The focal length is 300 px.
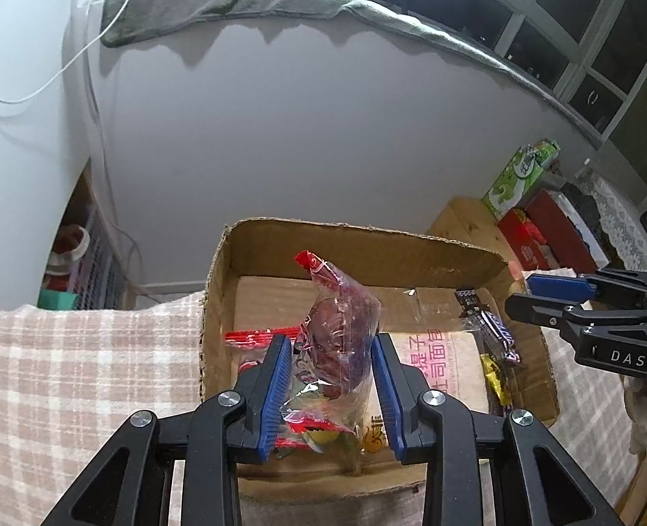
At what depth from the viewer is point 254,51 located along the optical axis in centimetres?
40.3

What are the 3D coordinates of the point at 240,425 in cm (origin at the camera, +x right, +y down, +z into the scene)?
(-2.3, 4.4, 7.1)

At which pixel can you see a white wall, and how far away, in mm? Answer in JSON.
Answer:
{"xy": [288, 135], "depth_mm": 568}

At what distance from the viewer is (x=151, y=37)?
0.319m

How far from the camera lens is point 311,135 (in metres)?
0.579

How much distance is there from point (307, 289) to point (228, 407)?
17.1cm

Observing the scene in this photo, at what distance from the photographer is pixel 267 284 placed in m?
0.237

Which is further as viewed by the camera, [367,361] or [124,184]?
[124,184]

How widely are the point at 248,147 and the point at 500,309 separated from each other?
1.748 ft

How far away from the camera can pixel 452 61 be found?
472mm

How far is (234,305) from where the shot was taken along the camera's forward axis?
0.712 ft

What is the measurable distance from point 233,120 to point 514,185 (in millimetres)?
803

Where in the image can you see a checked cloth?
(70, 379)

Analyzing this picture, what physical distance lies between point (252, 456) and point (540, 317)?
0.563ft

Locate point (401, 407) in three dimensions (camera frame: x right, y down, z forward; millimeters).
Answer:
(22, 41, 76)

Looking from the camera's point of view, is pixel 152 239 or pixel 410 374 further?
pixel 152 239

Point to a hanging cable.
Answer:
(33,94)

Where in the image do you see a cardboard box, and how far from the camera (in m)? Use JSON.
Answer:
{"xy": [337, 238], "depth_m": 0.219}

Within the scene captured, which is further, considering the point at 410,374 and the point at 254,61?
the point at 254,61

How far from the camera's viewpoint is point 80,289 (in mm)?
462

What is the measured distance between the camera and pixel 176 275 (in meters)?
0.849
